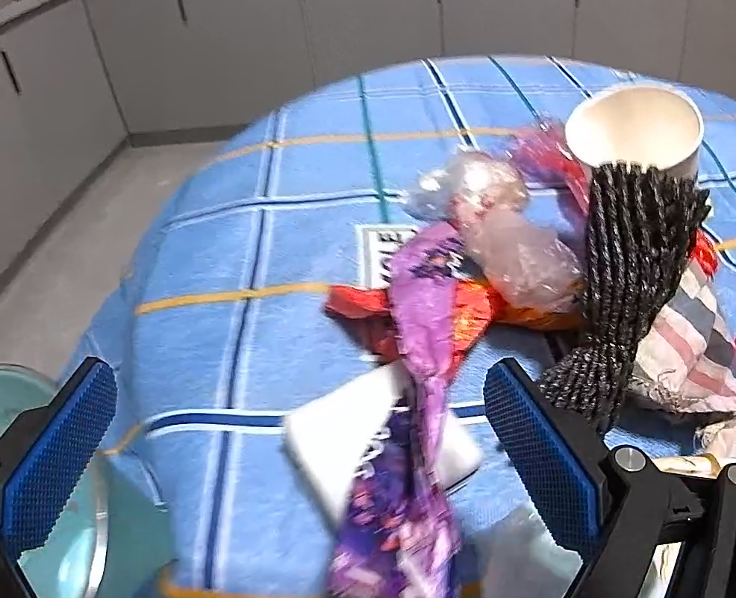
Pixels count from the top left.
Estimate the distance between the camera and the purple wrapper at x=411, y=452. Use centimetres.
14.2 centimeters.

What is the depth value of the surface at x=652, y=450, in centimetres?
17.5 centimeters.

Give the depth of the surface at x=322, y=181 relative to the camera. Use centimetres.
31.8 centimeters.

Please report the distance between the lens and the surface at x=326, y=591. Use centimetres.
14.2 centimeters.

